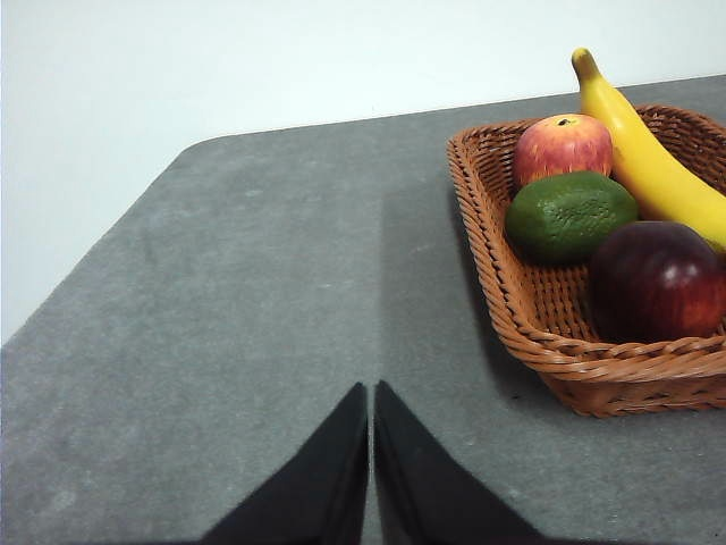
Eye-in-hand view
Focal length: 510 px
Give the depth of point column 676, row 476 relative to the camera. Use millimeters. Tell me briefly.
The depth of point column 676, row 476 is 219mm.
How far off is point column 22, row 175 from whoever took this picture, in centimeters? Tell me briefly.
Seen from the camera, point column 22, row 175 lies at a depth of 74.5cm.
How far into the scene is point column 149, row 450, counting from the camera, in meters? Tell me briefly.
The camera is separated from point column 149, row 450 by 0.266m.
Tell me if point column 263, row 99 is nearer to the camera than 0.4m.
no
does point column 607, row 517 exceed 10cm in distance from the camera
yes
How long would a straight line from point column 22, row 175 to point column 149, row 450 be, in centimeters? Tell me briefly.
The direct distance between point column 22, row 175 and point column 149, row 450 works out to 65.9cm.
